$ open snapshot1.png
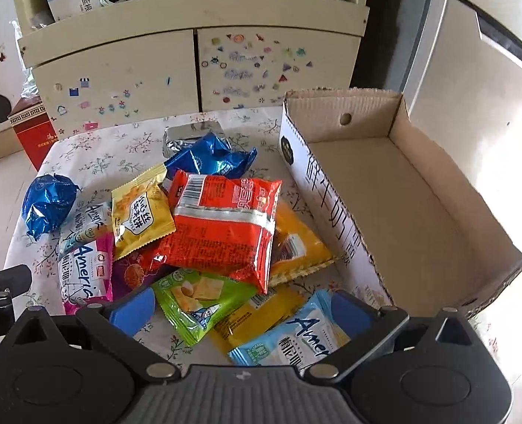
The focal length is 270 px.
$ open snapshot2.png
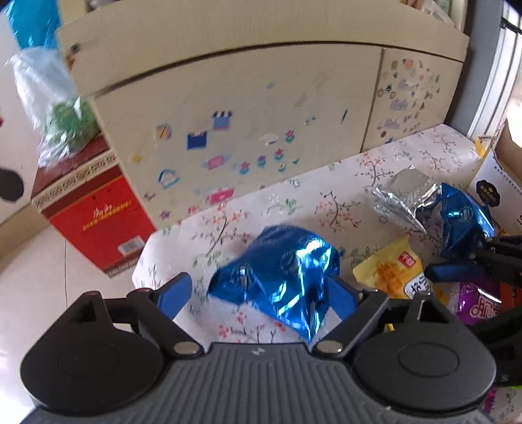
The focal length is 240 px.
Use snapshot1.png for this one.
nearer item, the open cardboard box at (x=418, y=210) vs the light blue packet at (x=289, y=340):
the light blue packet
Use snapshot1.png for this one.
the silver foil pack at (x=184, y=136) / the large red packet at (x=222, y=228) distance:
19 centimeters
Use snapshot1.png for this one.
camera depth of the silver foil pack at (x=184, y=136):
33 centimeters
